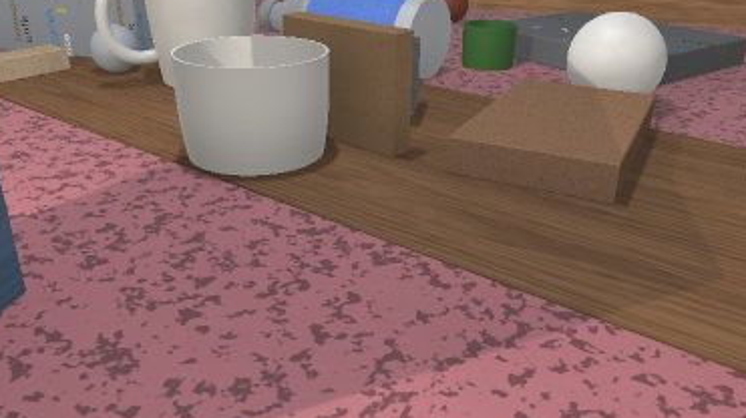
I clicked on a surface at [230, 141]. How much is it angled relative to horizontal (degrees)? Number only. 85
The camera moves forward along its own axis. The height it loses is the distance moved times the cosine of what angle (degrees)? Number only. 65
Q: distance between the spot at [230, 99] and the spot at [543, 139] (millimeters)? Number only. 165
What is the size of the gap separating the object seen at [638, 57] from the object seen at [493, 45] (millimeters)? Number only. 88
